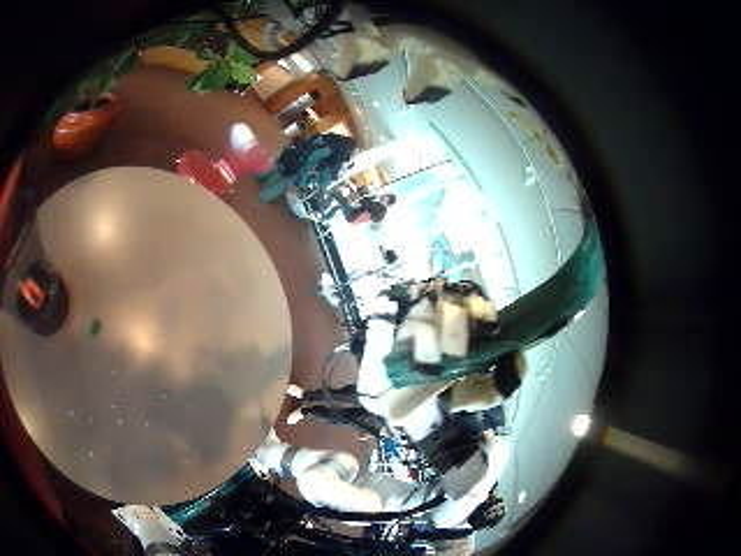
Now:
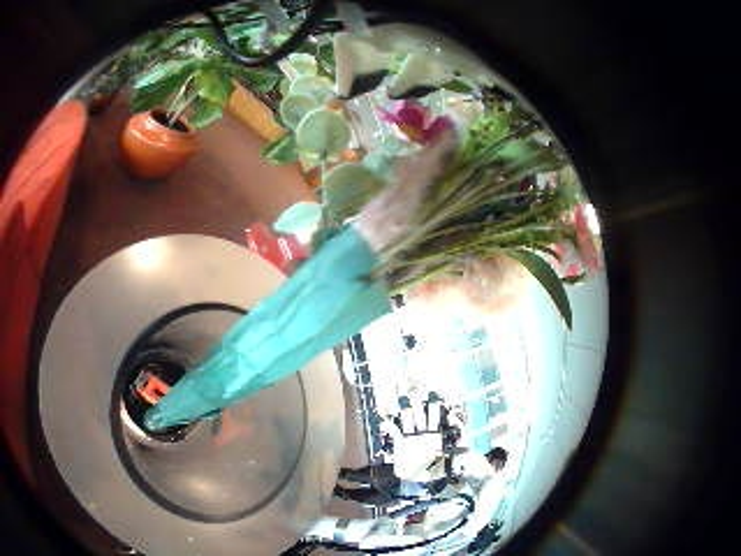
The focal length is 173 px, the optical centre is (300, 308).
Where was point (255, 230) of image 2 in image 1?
[188, 159]
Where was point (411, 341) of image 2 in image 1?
[390, 257]
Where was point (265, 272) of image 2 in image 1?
[160, 180]
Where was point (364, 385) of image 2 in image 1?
[348, 306]
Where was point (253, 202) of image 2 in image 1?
[196, 137]
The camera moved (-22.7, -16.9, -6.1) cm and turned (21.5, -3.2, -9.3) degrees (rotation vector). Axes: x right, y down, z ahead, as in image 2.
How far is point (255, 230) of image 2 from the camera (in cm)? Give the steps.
Match in image 1: (188, 159)
Lens distortion: too large to triangulate
Depth by eye: about 122.5 cm
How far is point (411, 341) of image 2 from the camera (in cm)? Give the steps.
Match in image 1: (390, 257)
Lens distortion: too large to triangulate
Depth by eye: about 249.8 cm
